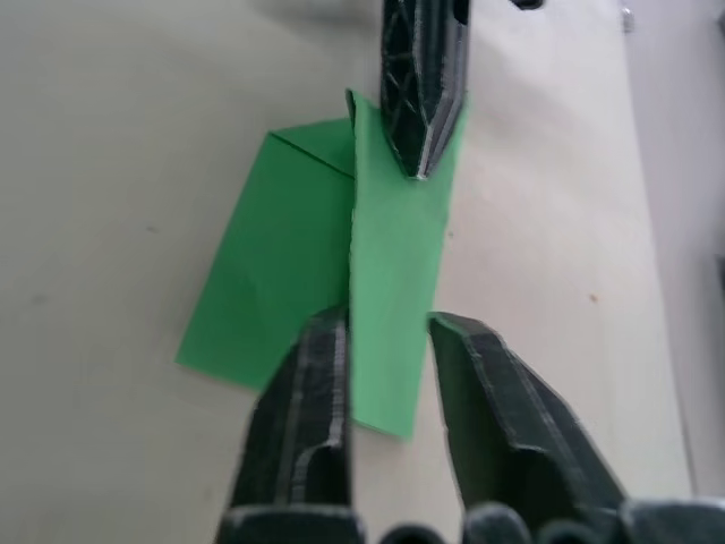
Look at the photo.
Tell me the depth offset from the point at column 429, row 65 to the point at column 358, row 81.
~1.3 in.
Tell me the depth offset from the point at column 209, row 17 to the point at column 612, row 350.
~2.8 in.
Tell me the depth offset from the point at column 252, row 324 to the point at column 427, row 144.
~0.8 in.
How much distance separates the camera from the point at column 256, row 292?
~4.9 in.
